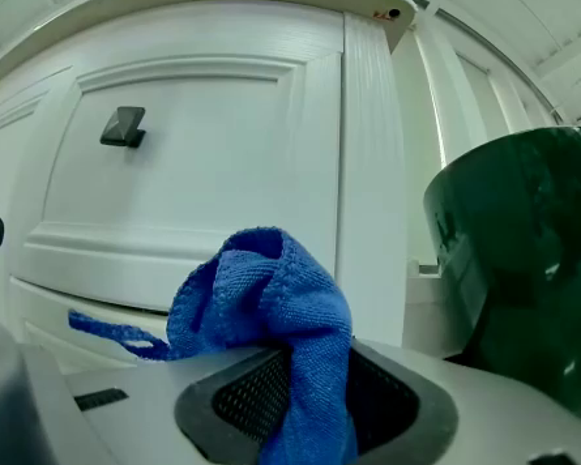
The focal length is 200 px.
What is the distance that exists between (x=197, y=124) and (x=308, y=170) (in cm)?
8.8

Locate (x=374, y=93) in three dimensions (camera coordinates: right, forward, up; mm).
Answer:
(67, 138, 120)

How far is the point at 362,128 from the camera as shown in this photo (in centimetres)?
13.2

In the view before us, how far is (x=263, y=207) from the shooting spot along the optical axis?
0.123 m

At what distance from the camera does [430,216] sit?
496 mm

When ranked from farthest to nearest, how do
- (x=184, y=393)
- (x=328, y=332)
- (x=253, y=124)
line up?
1. (x=253, y=124)
2. (x=328, y=332)
3. (x=184, y=393)

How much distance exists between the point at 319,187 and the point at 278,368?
0.104 meters

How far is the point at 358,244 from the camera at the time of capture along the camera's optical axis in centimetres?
11.9

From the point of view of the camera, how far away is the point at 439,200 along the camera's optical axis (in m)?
0.421

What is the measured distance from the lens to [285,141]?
0.129 m

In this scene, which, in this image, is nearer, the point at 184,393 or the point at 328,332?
the point at 184,393

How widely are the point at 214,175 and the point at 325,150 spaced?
0.248ft

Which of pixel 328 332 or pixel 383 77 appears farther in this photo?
pixel 383 77

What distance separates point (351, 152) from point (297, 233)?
0.069 metres

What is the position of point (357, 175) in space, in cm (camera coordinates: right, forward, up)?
(4.5, 12.6, 3.9)

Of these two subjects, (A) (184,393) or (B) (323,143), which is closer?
(A) (184,393)

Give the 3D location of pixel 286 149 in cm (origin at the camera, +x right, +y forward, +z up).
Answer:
(-0.4, 12.8, 5.6)

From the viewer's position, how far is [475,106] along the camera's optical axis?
0.887 meters

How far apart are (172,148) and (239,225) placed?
76mm

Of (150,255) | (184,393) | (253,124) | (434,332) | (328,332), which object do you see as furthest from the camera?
(434,332)

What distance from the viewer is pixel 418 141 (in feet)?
3.342

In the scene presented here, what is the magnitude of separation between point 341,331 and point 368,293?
0.150 ft

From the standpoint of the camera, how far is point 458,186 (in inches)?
13.23
